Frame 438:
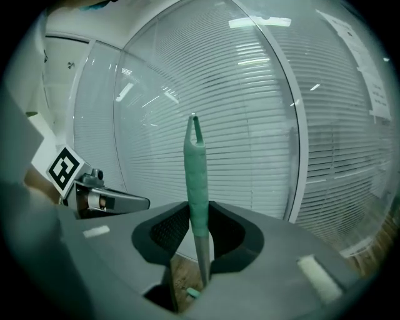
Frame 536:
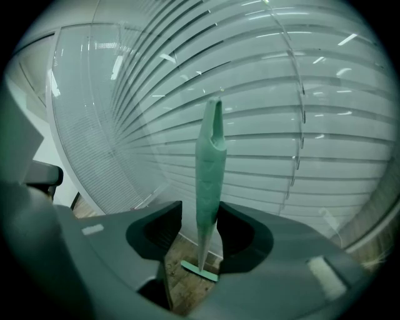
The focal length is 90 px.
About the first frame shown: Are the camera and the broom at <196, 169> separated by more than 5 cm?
yes
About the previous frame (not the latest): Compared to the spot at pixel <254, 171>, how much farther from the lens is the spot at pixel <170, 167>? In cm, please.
16.1
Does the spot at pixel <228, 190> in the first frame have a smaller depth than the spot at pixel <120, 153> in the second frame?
yes
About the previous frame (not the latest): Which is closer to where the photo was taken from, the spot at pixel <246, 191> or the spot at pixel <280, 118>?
spot at pixel <280, 118>
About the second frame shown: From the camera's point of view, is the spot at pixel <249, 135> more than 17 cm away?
no
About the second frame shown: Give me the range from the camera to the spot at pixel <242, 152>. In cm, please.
13.4
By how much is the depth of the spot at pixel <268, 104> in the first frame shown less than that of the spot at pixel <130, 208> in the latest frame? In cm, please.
52.6
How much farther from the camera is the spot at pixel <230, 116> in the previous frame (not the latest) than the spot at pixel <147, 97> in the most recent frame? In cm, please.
14.9
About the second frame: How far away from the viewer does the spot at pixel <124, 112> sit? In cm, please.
27.6
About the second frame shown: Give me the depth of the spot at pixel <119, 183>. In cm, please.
72.4
